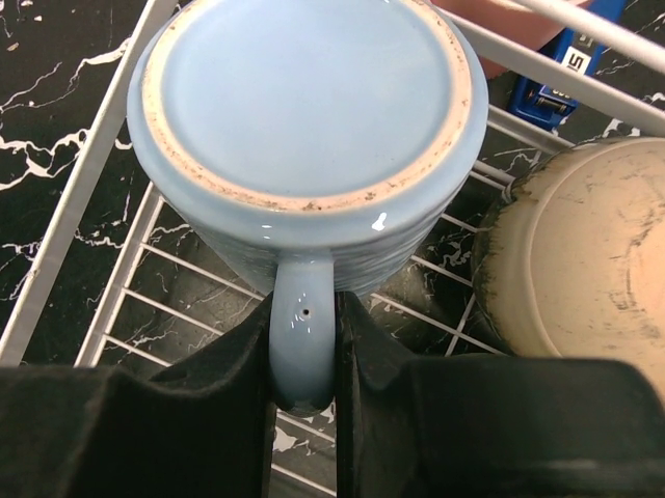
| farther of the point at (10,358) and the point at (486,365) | the point at (10,358) |
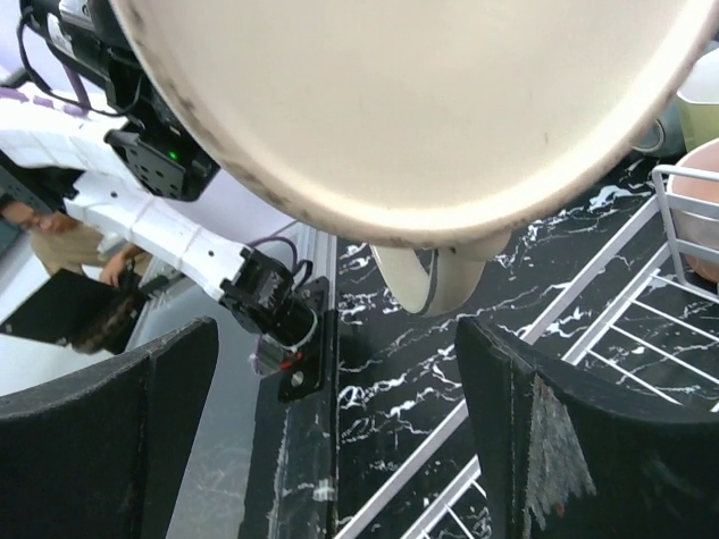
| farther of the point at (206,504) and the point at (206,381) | the point at (206,504) |
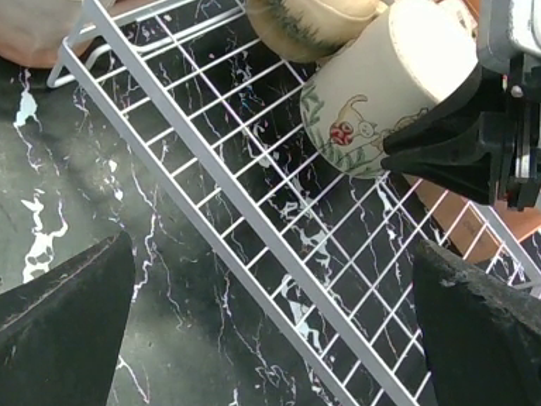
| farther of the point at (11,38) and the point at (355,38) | the point at (355,38) |
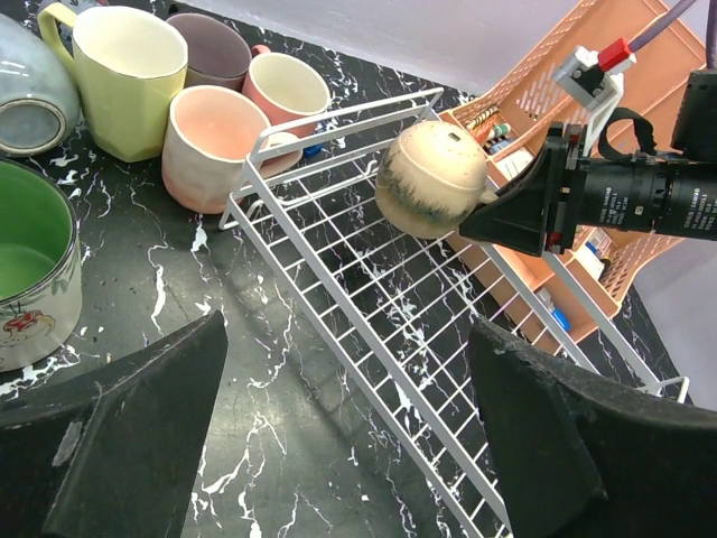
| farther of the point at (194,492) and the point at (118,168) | the point at (118,168) |
